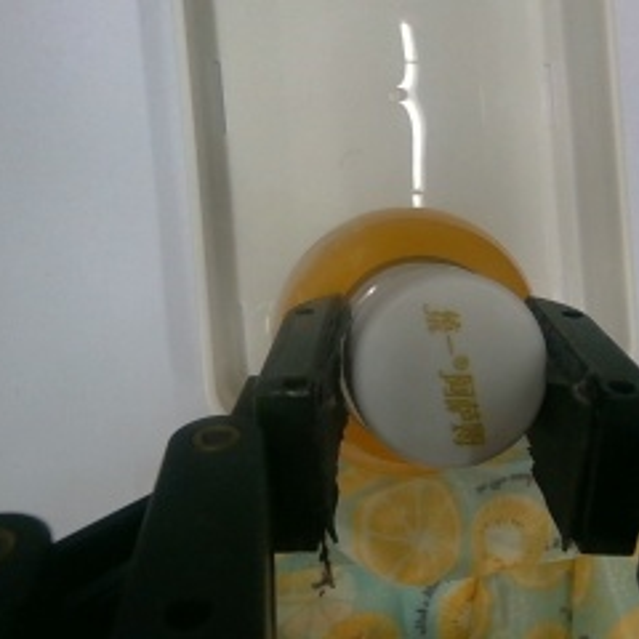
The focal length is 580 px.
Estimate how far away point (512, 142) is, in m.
0.306
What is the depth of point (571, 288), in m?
0.314
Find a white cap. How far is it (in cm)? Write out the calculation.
Pixel: (448, 355)
Edges: (445, 264), (445, 464)
Size in the image = 464 - 264 = 200 px
True size ≈ 3.1 cm
Distance from the camera = focal length × true size / size in the image = 580 × 3.1 / 200 = 9.0 cm
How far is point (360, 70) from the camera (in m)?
0.287
